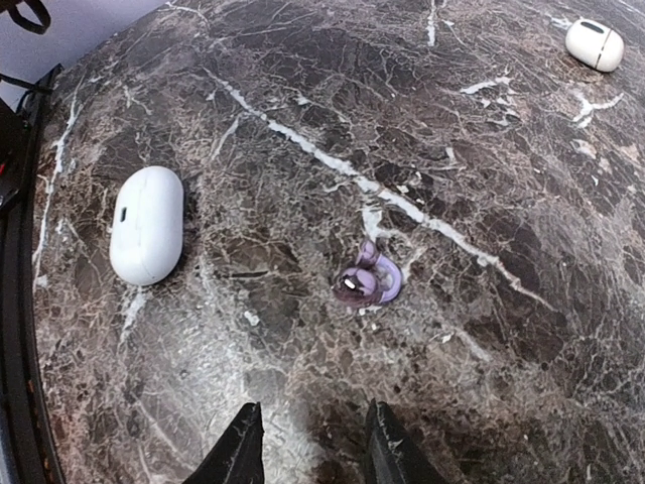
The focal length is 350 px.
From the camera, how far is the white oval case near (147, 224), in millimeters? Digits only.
149
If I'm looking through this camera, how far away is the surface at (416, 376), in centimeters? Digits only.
11.7
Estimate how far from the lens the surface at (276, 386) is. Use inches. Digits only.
5.0
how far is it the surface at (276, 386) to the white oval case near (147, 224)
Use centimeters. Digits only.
9.3
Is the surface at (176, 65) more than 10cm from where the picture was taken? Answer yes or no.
yes
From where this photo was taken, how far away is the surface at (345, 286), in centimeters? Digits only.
13.5
